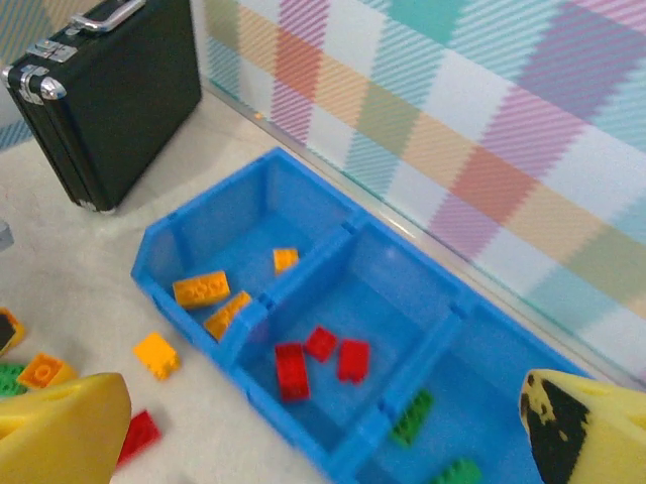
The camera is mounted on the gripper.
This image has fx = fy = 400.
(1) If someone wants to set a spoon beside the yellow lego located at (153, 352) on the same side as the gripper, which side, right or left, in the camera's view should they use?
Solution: right
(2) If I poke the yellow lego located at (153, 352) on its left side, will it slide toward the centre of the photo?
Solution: yes
